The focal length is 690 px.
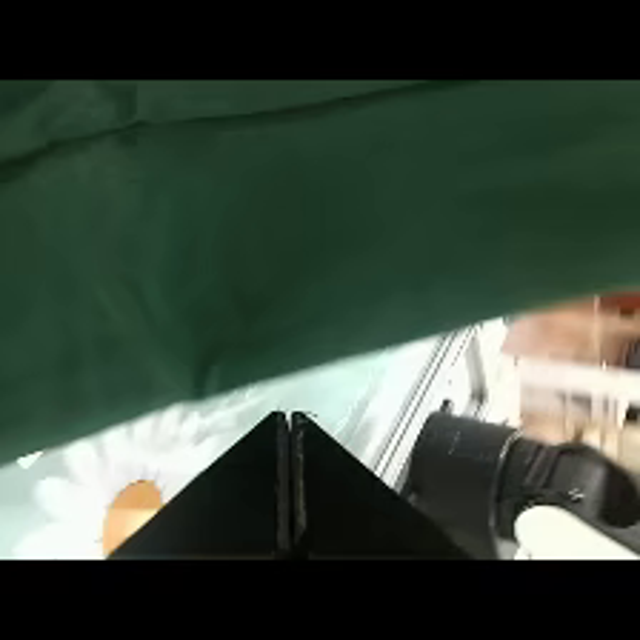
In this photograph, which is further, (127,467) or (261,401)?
(261,401)

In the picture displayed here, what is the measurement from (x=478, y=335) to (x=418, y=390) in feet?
0.470

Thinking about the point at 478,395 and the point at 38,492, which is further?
the point at 478,395

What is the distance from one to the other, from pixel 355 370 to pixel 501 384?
34.0cm

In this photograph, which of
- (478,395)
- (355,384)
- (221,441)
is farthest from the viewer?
(478,395)

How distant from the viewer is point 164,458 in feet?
1.048

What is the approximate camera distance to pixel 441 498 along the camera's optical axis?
53.8 centimetres

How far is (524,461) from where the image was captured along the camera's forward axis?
509mm

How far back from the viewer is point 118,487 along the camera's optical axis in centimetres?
29.9

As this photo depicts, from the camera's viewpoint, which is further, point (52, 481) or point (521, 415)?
point (521, 415)

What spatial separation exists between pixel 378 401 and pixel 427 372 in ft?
0.286

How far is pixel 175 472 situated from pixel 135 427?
3.8cm

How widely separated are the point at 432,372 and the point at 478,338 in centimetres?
11.4

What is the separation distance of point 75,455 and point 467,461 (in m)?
0.339

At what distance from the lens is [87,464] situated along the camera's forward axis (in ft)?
0.930

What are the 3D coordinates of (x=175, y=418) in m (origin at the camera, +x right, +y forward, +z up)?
(-0.058, 0.324, -0.041)

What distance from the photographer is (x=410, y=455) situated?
558mm

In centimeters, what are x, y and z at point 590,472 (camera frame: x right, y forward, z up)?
(20.3, 47.7, -9.9)

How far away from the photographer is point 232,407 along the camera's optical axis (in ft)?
1.174

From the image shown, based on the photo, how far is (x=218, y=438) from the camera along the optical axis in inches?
13.83

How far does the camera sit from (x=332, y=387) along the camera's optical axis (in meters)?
0.440

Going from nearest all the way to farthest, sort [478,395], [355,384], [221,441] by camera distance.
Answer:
[221,441] → [355,384] → [478,395]

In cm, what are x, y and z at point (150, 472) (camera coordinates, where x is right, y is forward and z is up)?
(-6.8, 31.3, -6.5)
